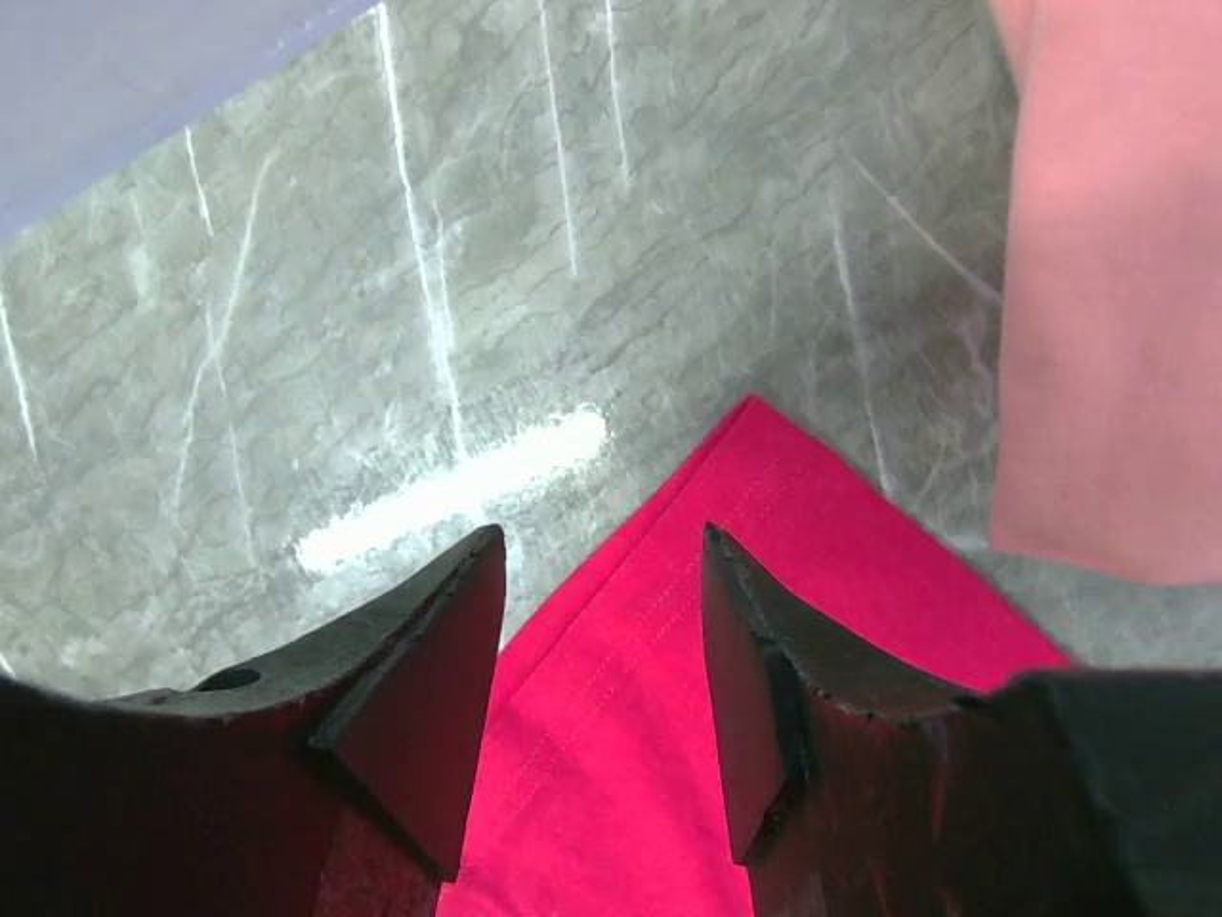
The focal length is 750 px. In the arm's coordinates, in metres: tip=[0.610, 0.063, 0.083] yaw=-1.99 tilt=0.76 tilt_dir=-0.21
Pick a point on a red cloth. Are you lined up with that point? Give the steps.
Red cloth: at (596, 810)
Where the gripper would land if lowered straight down: (652, 492)
Gap right in the picture: about -0.016 m
Gap up in the picture: about -0.098 m
Picture right, in the arm's axes = (cos(yaw), sin(yaw)) = (cos(-1.99), sin(-1.99)) = (-0.407, -0.913)
Picture up, in the arm's axes = (-sin(yaw), cos(yaw)) = (0.913, -0.407)
Move = gap right * picture right + gap up * picture up = -0.016 * (-0.407, -0.913) + (-0.098) * (0.913, -0.407) = (-0.083, 0.054) m
Target = tip + move = (0.610, 0.063) + (-0.083, 0.054) = (0.527, 0.117) m
Length of the move = sqrt((-0.083)^2 + 0.054^2) = 0.099 m
Lined up (within 0.02 m)? 0.099 >= 0.02, so no
